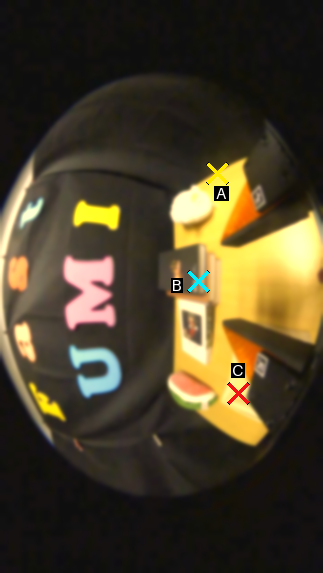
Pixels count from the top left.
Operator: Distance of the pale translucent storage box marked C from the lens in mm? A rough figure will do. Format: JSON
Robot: {"answer_mm": 297}
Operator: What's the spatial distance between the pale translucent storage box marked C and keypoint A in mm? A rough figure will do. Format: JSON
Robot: {"answer_mm": 796}
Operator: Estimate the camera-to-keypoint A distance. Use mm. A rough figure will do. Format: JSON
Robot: {"answer_mm": 444}
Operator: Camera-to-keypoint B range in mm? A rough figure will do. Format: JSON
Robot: {"answer_mm": 444}
